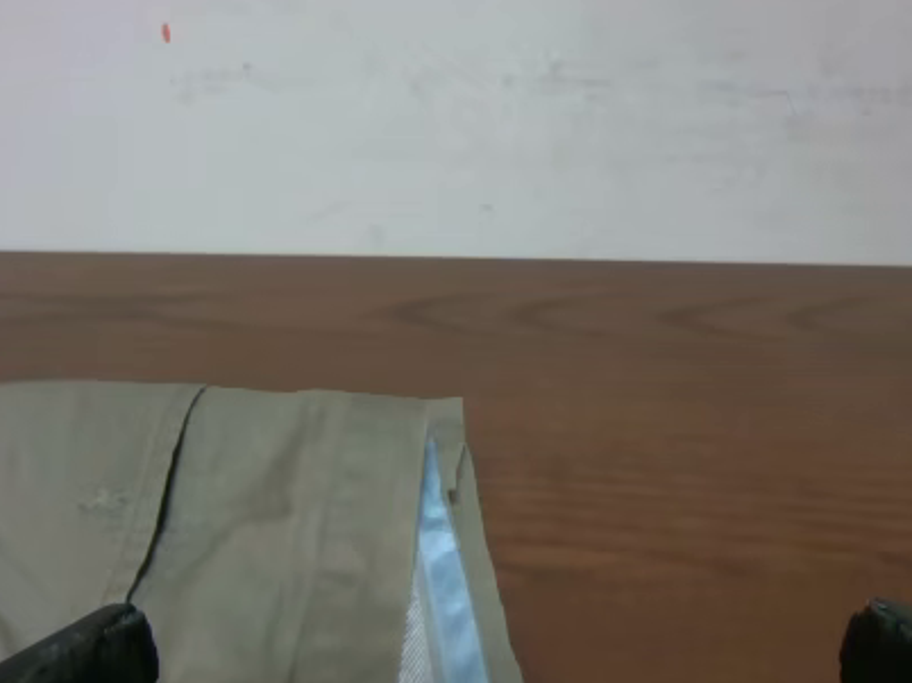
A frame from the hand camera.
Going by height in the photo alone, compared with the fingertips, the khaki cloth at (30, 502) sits higher.
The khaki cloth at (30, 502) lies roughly 0.277 metres from the fingertips.
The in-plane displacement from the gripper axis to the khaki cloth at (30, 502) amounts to 0.191 metres left and 0.103 metres down.
